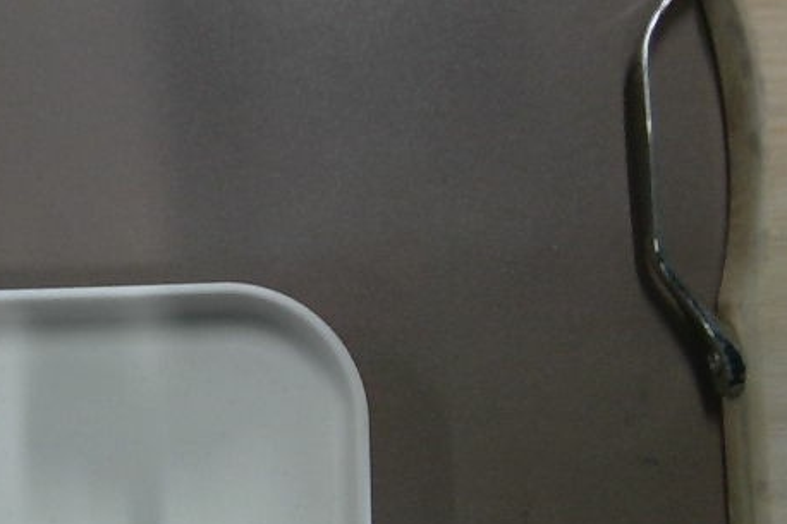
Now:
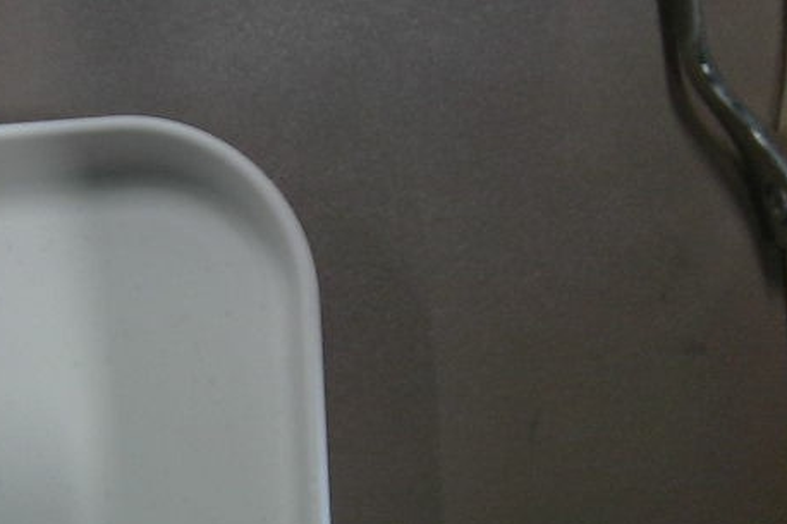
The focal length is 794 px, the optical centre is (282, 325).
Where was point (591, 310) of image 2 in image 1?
[572, 430]
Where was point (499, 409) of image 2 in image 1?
[500, 502]
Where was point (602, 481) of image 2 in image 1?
out of view
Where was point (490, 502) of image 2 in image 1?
out of view
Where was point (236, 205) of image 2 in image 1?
[306, 340]
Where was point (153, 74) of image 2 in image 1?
[246, 239]
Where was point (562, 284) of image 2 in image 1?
[551, 410]
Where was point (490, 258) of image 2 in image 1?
[497, 388]
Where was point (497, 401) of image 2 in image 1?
[499, 496]
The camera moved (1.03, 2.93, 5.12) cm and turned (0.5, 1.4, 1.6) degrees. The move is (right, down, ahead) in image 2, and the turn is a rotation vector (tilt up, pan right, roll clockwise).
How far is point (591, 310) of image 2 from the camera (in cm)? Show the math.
Same point in image 1: (572, 430)
Lens distortion: small
Without the rotation = (572, 430) rotated by (-0.5, -1.4, -1.6) degrees = (553, 428)
Shift in y = 428 − 310 = 118 px
Pixels from centre = 428 − 325 = 103 px
Depth = (focal length × move down − pixels from centre × move ahead) ÷ shift = (794 × 2.93 − 103 × 5.12) ÷ 118 = (2326.42 − 527.36) ÷ 118 = 1799.06 ÷ 118 = 15.2 cm
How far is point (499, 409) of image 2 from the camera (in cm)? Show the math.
Same point in image 1: (500, 502)
Lens distortion: small
Without the rotation = (500, 502) rotated by (-0.5, -1.4, -1.6) degrees = (485, 502)
Shift in y = 502 − 409 = 93 px
Pixels from centre = 502 − 325 = 177 px
Depth = (focal length × move down − pixels from centre × move ahead) ÷ shift = (794 × 2.93 − 177 × 5.12) ÷ 93 = (2326.42 − 906.24) ÷ 93 = 1420.18 ÷ 93 = 15.3 cm
